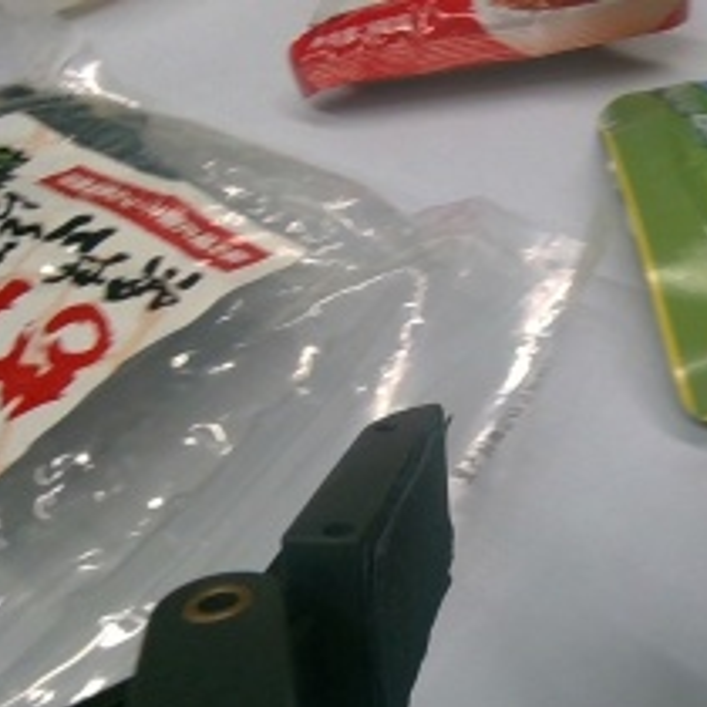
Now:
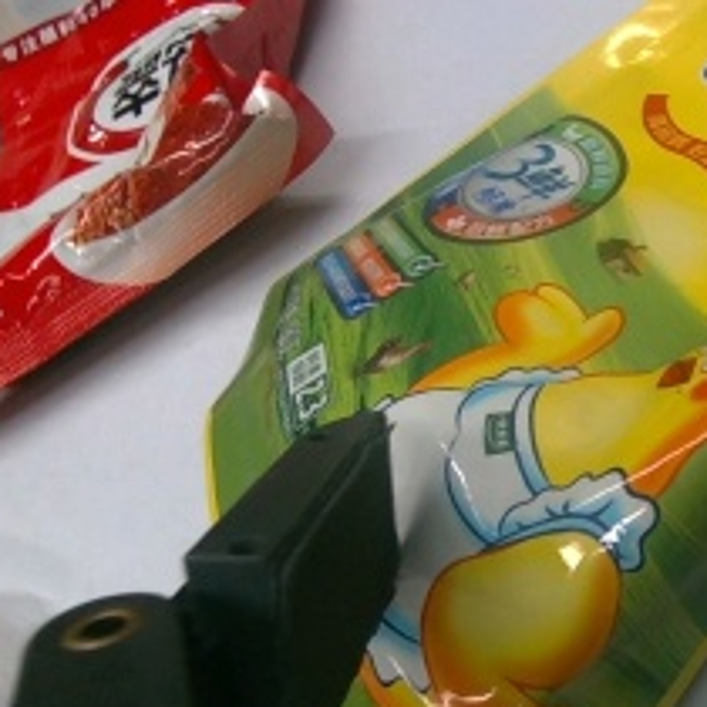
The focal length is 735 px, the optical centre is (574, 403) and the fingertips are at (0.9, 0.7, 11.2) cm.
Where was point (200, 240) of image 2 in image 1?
[581, 40]
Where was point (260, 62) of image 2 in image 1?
out of view
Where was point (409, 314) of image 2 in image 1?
out of view
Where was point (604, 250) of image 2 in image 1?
out of view
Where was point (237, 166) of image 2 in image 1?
[630, 4]
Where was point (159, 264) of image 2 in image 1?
[547, 43]
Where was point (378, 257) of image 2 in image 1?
out of view
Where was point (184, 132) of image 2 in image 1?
out of view
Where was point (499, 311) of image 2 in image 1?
out of view
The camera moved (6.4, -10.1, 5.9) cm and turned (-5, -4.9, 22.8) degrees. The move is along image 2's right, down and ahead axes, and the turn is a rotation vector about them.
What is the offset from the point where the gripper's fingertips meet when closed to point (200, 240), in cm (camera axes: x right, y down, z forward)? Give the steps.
Same point in image 1: (581, 40)
Lens distortion: small
Corrected for the turn = (581, 40) rotated by (5, 4.9, -22.8) degrees = (483, -26)
Parallax in x = 483 − 200 = 283 px
Pixels from centre = 483 − 574 = -91 px
Depth = (focal length × move right − pixels from centre × move ahead) ÷ parallax = (735 × 6.4 − (-91) × 5.9) ÷ 283 = (4704 − (-536.9)) ÷ 283 = 5240.9 ÷ 283 = 18.5 cm
Right of the camera = (x − centre x) × depth ÷ focal length = (200 − 574) × 18.5 ÷ 735 = -9.4 cm
Down from the camera = (y − centre y) × depth ÷ focal length = (240 − 403) × 18.5 ÷ 735 = -4.1 cm
From the fingertips = (right, down, depth) − fingertips = (-9.4, -4.1, 18.5) − (0.9, 0.7, 11.2) = (-10.3, -4.8, 7.3) cm
Between the fingers? no
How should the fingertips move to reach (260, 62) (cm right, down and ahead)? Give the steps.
Same point in image 1: out of view, so can't triangulate
Depth by eye ≈ 22.8 cm
Right of the camera = (x − centre x) × depth ÷ focal length = (260 − 574) × 22.8 ÷ 735 = -9.7 cm
Down from the camera = (y − centre y) × depth ÷ focal length = (62 − 403) × 22.8 ÷ 735 = -10.6 cm
From the fingertips = (right, down, depth) − fingertips = (-9.7, -10.6, 22.8) − (0.9, 0.7, 11.2) = (-10.6, -11.3, 11.6) cm
Between the fingers? no
